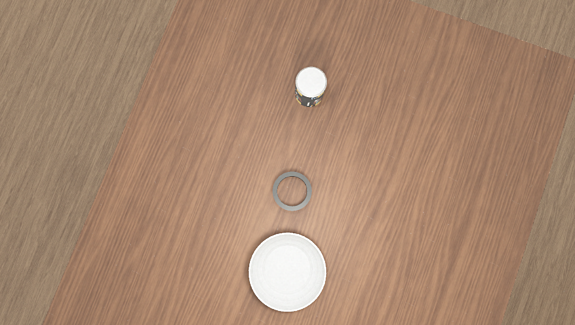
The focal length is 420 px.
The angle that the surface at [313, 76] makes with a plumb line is 90 degrees.
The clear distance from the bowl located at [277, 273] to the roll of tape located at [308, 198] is 5.8 centimeters.
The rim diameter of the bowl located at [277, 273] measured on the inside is 17.8 centimeters.
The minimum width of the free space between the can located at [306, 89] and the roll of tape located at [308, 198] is 17.4 centimeters.
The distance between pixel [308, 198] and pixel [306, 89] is 26.8 centimeters.
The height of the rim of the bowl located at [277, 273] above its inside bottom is 5.4 centimeters.
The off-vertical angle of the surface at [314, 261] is 43 degrees.
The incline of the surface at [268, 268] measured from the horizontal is 3 degrees.
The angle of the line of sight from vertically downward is 5 degrees.
